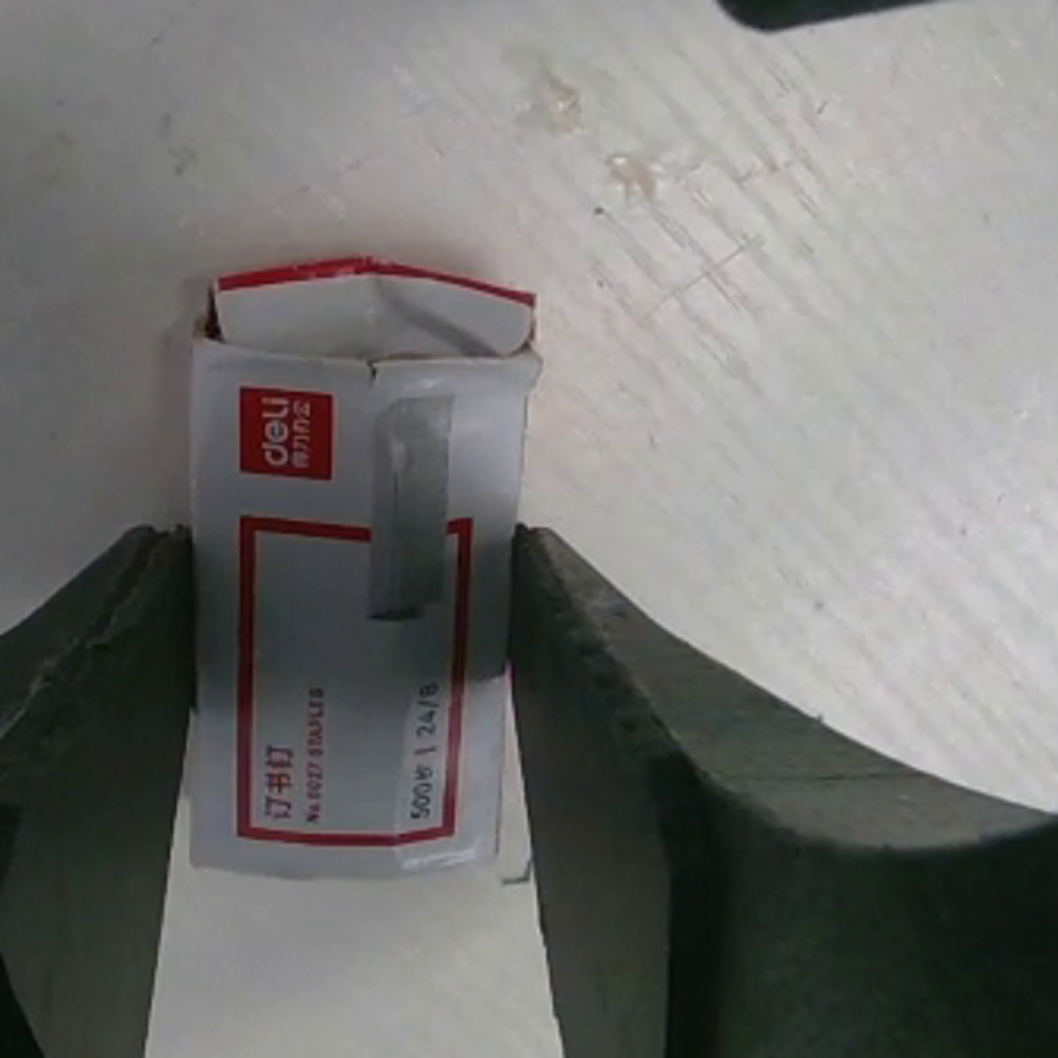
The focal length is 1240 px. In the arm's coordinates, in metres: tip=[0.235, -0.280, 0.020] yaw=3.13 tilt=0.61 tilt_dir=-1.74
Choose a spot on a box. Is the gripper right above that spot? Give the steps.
Box: at (358, 383)
Spot straight below the gripper: (349, 554)
Offset right in the image ≈ 0.000 m
Offset up in the image ≈ 0.025 m
Image right, in the arm's axes = (cos(yaw), sin(yaw)) = (cos(3.13), sin(3.13)) = (-1.000, 0.012)
Image up, in the arm's axes = (-sin(yaw), cos(yaw)) = (-0.012, -1.000)
Move = offset right × image right + offset up × image up = 0.000 × (-1.000, 0.012) + 0.025 × (-0.012, -1.000) = (0.000, -0.025) m
Goal = tip + move = (0.235, -0.280) + (0.000, -0.025) = (0.235, -0.305) m
Distance to move = √(0.000² + (-0.025)²) = 0.025 m
Lined up (within 0.02 m)? 0.025 ≥ 0.02, so no
